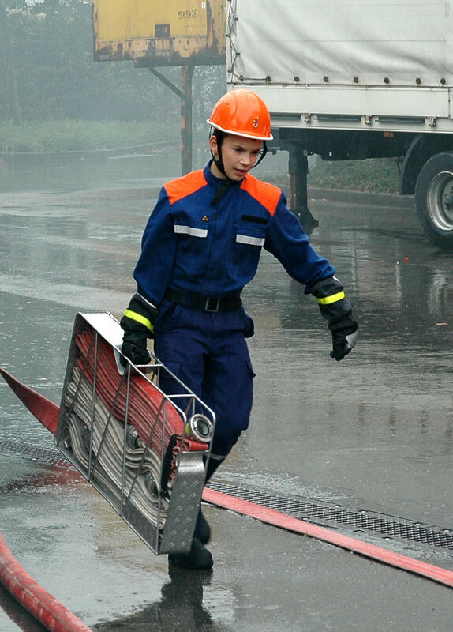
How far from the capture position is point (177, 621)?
8406mm

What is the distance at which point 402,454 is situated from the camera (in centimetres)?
1290

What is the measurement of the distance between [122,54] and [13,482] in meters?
50.4

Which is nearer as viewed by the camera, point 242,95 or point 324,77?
point 242,95

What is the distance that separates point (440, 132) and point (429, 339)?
458 inches

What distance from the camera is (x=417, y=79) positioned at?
103ft

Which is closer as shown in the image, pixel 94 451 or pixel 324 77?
pixel 94 451

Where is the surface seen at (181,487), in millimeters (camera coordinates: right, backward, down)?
(-146, -8320, 549)

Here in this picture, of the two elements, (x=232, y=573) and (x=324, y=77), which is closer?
(x=232, y=573)

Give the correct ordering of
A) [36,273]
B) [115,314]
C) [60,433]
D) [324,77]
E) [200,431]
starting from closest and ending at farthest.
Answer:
[200,431]
[60,433]
[115,314]
[36,273]
[324,77]

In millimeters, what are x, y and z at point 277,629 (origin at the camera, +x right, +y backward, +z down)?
(162, -8234, 995)

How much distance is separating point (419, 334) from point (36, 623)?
37.5 feet

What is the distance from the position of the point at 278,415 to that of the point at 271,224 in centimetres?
505

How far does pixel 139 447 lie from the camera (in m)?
9.04

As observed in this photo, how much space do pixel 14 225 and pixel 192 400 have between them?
28.6m

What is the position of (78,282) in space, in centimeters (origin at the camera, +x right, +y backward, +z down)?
(-144, -2519, -33)

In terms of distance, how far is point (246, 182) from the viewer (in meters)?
9.55

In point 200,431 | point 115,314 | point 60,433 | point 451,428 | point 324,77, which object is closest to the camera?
point 200,431

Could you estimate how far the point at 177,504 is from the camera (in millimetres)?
8367

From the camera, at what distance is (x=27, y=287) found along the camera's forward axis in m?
24.6

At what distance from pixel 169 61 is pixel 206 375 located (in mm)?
51414

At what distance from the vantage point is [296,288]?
24.4 metres

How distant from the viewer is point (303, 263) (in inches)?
387
